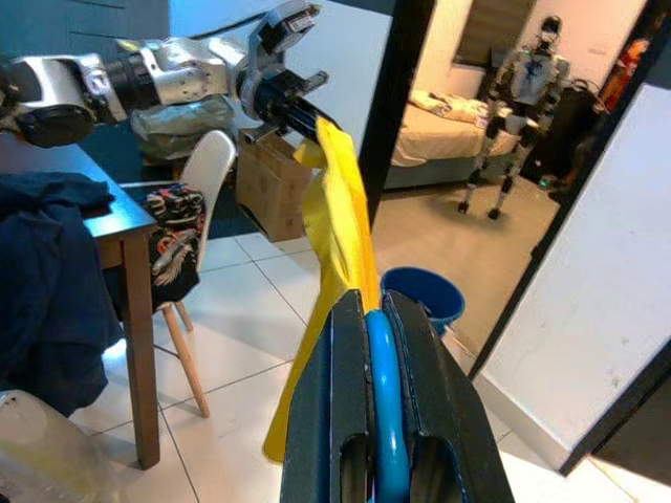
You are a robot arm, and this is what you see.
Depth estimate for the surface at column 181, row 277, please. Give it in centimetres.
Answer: Around 92.6 cm
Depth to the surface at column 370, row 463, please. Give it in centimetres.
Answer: Around 6.6 cm
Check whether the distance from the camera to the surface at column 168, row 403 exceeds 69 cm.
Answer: Yes
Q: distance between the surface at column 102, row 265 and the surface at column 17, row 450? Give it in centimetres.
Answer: Around 31.3 cm
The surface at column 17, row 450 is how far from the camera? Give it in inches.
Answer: Around 17.7 in
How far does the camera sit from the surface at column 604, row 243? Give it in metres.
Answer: Around 1.019 m
